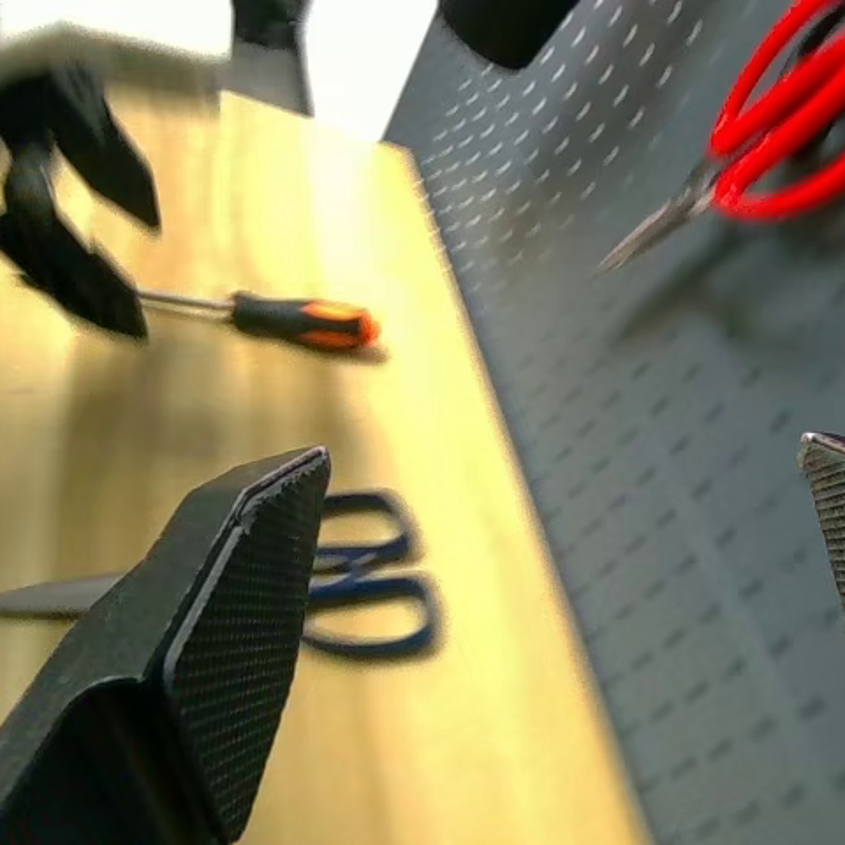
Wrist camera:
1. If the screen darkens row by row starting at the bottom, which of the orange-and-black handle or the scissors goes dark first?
The orange-and-black handle.
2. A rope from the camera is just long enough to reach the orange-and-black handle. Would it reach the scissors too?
Yes.
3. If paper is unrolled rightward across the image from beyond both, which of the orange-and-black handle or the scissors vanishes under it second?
The scissors.
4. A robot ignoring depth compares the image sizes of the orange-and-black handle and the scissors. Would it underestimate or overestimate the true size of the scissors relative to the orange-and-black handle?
Overestimate.
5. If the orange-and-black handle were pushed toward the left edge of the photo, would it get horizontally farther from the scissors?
Yes.
